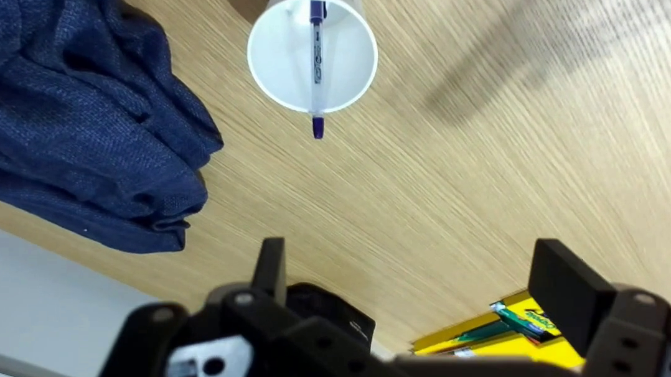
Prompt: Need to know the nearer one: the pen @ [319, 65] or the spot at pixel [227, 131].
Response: pen @ [319, 65]

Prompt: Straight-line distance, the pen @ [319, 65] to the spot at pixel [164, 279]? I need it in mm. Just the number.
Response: 541

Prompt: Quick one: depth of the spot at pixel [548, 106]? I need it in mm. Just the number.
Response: 465

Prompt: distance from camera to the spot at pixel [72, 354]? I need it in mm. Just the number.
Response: 663

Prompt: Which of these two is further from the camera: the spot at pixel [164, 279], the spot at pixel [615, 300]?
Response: spot at pixel [164, 279]

